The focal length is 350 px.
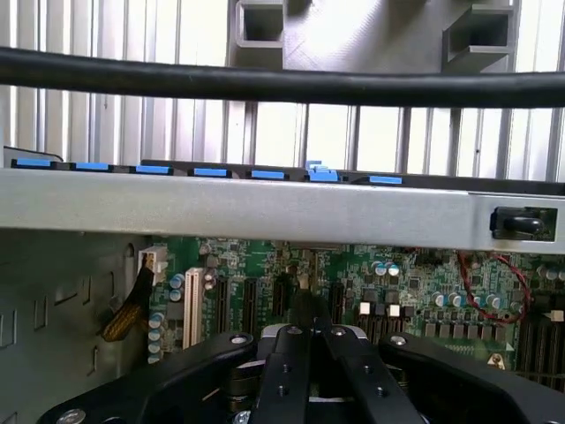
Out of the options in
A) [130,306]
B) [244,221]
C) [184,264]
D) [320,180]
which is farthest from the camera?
[184,264]

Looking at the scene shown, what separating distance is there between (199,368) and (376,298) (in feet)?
0.587

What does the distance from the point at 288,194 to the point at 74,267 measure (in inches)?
5.25

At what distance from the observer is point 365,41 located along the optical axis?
258 millimetres

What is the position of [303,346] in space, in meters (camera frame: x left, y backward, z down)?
(-0.006, -0.105, 0.040)

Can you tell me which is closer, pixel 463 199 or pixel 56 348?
pixel 463 199

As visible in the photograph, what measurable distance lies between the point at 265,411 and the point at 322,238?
1.82 inches

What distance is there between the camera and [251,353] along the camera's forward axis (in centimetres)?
10.5

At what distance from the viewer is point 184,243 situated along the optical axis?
0.251 meters

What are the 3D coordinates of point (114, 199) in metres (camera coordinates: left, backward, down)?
(0.047, -0.097, -0.005)

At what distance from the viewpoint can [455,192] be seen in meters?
0.099

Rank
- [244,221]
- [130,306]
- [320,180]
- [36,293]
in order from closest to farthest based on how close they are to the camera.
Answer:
1. [244,221]
2. [320,180]
3. [36,293]
4. [130,306]

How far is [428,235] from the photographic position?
9.9cm

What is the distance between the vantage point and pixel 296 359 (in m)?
0.096

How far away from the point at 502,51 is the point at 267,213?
0.218 m

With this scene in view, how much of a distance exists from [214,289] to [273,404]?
185 mm

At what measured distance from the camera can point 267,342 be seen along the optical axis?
115 mm

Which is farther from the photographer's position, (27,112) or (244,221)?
(27,112)

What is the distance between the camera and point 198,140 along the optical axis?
0.264m

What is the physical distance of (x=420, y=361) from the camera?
0.098m

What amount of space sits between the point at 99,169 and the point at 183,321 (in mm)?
169

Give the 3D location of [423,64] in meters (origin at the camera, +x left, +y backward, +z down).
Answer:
(-0.107, -0.260, -0.115)

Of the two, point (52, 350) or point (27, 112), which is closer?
point (52, 350)
